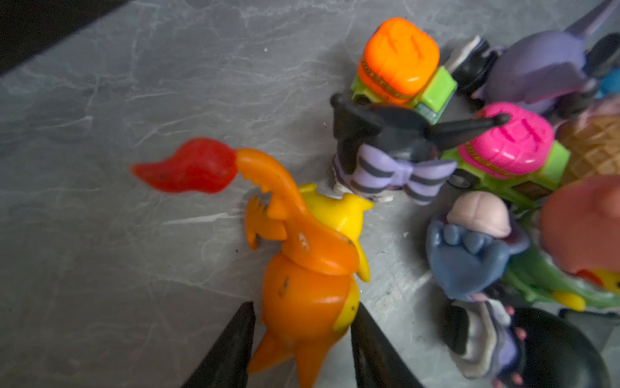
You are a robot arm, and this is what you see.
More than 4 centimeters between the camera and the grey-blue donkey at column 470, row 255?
yes

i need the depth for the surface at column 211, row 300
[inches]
around 4.2 inches

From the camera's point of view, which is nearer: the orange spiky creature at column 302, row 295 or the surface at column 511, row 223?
the orange spiky creature at column 302, row 295

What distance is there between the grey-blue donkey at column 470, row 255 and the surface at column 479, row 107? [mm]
around 86 millimeters

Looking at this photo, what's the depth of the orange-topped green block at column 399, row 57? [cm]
around 8.8 centimeters

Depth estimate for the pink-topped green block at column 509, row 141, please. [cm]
around 8.8 centimeters

